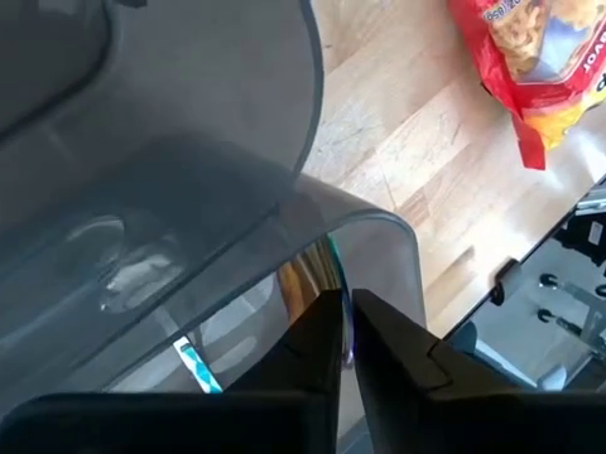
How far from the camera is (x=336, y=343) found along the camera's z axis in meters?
0.075

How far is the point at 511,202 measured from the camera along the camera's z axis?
303 mm

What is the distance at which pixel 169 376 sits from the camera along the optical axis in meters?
0.188

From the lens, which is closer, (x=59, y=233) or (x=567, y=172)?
(x=59, y=233)

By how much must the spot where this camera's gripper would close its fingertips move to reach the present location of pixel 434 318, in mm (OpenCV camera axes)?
(95, 53, 216)

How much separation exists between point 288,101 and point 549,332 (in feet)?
13.312

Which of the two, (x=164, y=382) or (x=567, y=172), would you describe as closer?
(x=164, y=382)

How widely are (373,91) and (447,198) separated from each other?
4.06 inches

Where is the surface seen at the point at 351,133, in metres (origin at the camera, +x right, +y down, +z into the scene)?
(0.021, -0.041, 0.179)

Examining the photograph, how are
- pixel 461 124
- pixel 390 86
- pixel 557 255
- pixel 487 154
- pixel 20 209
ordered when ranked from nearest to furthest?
pixel 20 209 → pixel 390 86 → pixel 461 124 → pixel 487 154 → pixel 557 255

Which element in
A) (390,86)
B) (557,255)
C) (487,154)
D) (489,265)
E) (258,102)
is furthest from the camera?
(557,255)

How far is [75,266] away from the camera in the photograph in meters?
0.137

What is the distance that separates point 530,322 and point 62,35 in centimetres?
373.4

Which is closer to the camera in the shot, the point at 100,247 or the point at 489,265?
the point at 100,247

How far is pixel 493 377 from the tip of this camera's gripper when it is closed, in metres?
0.052

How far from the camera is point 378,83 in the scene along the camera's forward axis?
0.571 ft

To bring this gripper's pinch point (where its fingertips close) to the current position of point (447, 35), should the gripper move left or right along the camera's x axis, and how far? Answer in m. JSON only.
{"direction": "right", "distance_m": 0.054}

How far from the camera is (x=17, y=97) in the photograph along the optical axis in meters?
0.106

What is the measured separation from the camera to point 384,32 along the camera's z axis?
6.41 inches

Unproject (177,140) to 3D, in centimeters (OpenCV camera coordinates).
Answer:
(-4.2, -2.9, 13.6)

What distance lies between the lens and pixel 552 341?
11.615 ft

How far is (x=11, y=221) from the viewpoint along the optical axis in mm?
120

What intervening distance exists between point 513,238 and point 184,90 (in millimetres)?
302

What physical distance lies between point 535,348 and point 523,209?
12.427 feet

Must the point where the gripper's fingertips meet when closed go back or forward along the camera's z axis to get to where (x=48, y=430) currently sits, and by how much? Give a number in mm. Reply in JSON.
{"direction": "back", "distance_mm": 74}

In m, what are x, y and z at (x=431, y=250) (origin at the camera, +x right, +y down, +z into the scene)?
(0.084, 0.015, 0.268)

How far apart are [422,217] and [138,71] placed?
0.177 m
